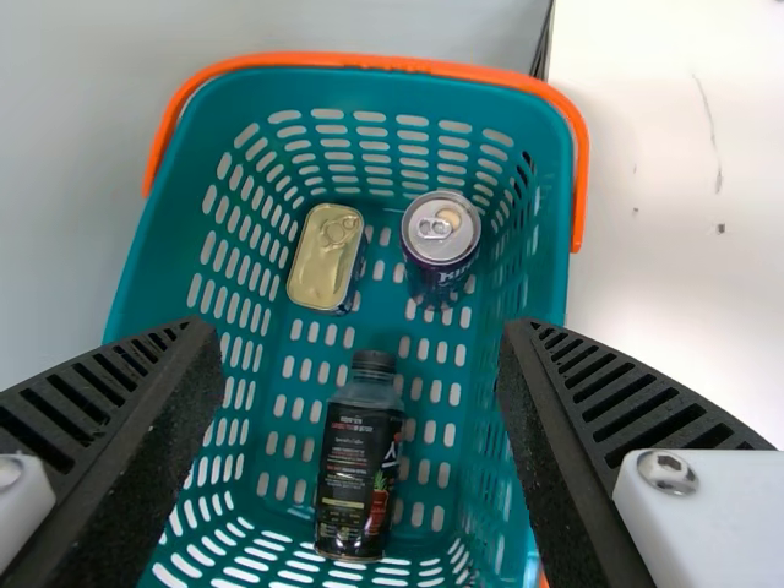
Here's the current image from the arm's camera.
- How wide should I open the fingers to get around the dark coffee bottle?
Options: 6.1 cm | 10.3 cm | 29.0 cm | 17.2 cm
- 6.1 cm
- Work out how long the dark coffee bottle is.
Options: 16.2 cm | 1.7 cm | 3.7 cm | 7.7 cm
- 16.2 cm
